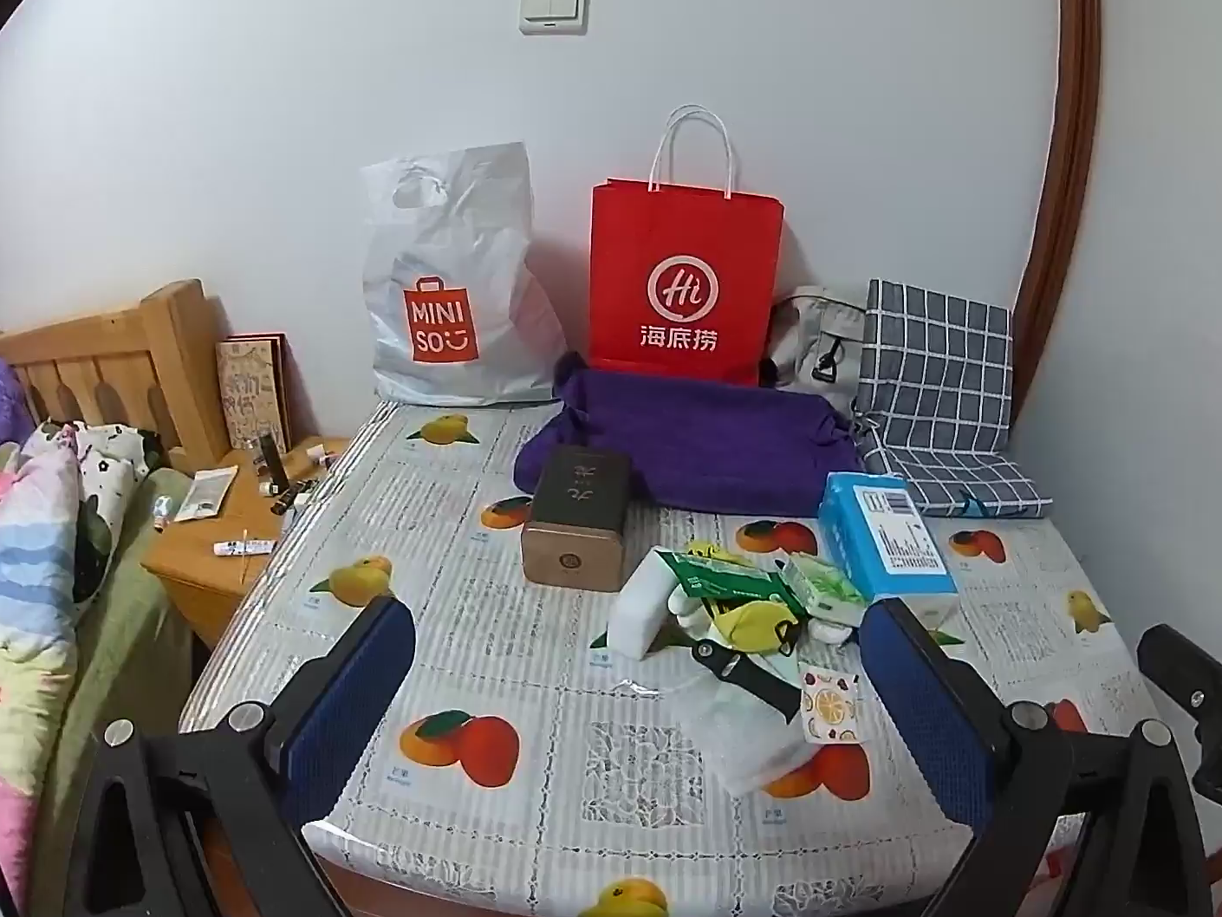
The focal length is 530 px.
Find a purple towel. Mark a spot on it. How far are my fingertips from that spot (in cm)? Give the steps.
Where the fingertips would meet: pixel (637, 588), depth ≈ 13.1 cm
Purple towel: pixel (707, 447), depth ≈ 62.1 cm
Forward = object depth - fingertip depth = 62.1 - 13.1 = 49.0 cm
Right of the fingertips ≈ 8.1 cm
Down from the fingertips ≈ -3.7 cm
Total distance = √(forward² + right² + down²) = √(49.0² + 8.1² + (-3.7)²) = 49.8 cm
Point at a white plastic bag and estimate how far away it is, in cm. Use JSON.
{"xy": [466, 330], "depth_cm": 56.6}
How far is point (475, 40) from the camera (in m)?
0.54
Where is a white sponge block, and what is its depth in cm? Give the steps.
Position in the image: (640, 608)
Edges: (617, 652), (664, 561)
Size in pixels = √((664 - 617)² + (652 - 561)²) = 102 px
Actual size ≈ 7.7 cm
Distance from the camera = focal length × actual size / size in pixels = 530 × 7.7 / 102 = 40.0 cm
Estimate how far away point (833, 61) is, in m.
0.55
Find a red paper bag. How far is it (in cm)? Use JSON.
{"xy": [683, 263], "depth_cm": 60.8}
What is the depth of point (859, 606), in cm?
37.8
